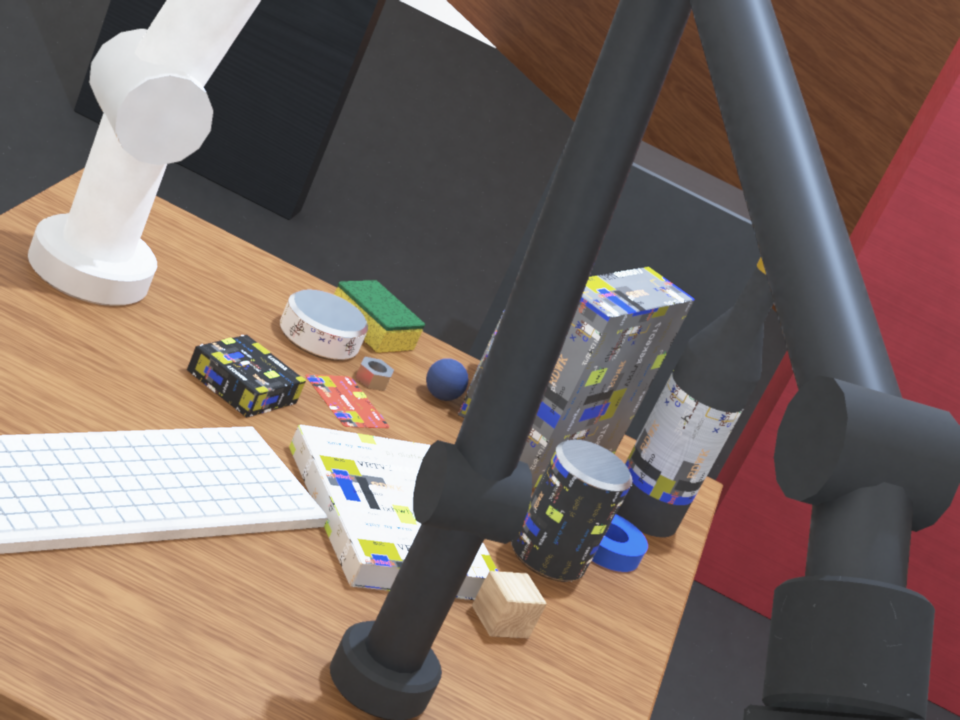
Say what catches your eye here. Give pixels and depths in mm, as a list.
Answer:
- book (369, 503): 1594 mm
- ball (447, 379): 1845 mm

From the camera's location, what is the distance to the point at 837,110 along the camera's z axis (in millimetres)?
5045

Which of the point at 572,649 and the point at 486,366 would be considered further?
the point at 572,649

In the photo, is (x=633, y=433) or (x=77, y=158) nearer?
(x=633, y=433)

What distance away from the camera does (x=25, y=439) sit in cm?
148.1

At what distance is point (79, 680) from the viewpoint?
4.218ft

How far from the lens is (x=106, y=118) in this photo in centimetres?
170.8

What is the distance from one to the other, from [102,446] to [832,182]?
3.787 m

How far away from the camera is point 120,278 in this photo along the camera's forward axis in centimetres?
174.6

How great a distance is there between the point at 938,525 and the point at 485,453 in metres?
2.363

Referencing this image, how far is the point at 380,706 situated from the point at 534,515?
318mm

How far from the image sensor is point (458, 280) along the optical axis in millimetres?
4472

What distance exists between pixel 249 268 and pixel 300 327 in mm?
152

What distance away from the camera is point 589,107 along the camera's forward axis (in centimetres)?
125.8

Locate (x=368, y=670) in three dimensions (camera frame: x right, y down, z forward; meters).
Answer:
(-0.083, 0.230, 1.371)

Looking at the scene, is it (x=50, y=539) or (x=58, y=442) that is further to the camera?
(x=58, y=442)

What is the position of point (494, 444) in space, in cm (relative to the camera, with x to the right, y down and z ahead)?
(1.0, 6.0, 130.6)

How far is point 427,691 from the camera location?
1385mm
